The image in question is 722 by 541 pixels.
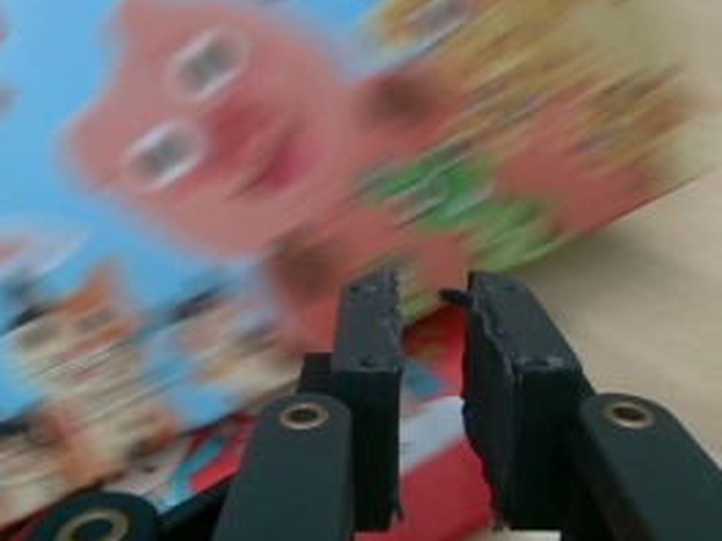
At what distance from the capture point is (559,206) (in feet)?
0.465

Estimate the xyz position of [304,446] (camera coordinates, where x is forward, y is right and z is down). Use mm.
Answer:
(62, -6, 19)

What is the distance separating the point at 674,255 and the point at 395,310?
0.102 meters

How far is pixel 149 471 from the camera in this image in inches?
5.37

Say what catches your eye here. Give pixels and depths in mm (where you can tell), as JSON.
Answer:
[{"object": "red book", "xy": [425, 479], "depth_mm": 124}, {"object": "blurred blue cover", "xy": [143, 165]}]

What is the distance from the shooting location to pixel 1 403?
5.27 inches

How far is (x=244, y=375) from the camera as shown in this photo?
0.457 feet

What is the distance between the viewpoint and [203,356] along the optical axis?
0.452 feet

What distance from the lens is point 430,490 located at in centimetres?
12.2

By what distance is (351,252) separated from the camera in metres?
0.138

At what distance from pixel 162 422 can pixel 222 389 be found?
0.051 feet

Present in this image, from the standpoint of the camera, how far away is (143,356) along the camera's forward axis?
0.136m

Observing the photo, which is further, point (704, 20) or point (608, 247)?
point (704, 20)

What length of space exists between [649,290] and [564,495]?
0.095m

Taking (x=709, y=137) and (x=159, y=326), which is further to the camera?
(x=709, y=137)

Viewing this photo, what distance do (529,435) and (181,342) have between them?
9.0 cm

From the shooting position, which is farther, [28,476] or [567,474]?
[28,476]

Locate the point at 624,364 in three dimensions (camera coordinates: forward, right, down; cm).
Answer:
(13.9, 6.3, 2.2)
